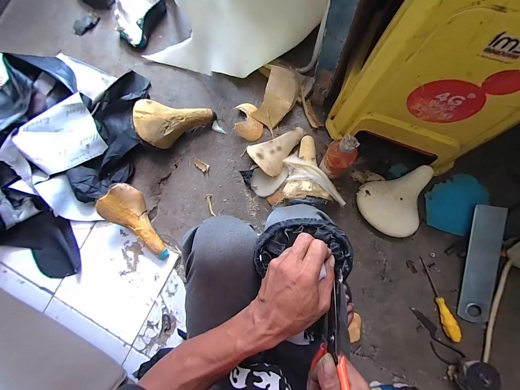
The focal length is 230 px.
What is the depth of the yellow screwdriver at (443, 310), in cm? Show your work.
Edge pixels: (419, 256), (457, 343)
Actual span parallel to the image plane ~ 25.4 cm
Apparent span = sqrt((457 - 419)**2 + (343 - 256)**2) = 95 px
Depth = focal length * actual span / apparent span = 230 * 25.4 / 95 = 61.5 cm
